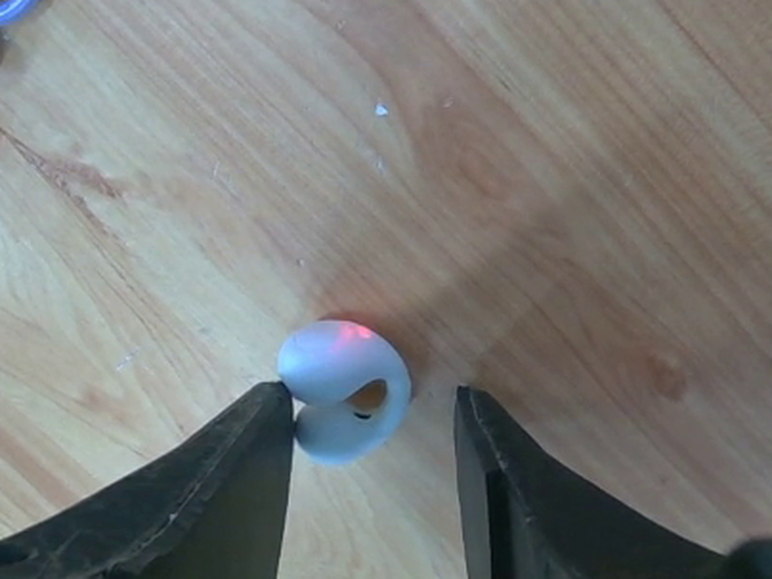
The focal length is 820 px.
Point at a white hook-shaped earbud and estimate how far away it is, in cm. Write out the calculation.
Pixel: (341, 360)
Endpoints: (331, 322), (365, 453)
Size in the image = √((365 - 331)² + (453 - 322)²) = 135 px
Real size ≈ 2.5 cm
Distance = focal length · real size / size in the image = 820 · 2.5 / 135 = 15.2 cm
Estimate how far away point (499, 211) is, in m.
0.131
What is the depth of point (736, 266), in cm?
12.4
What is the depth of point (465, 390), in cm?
14.0
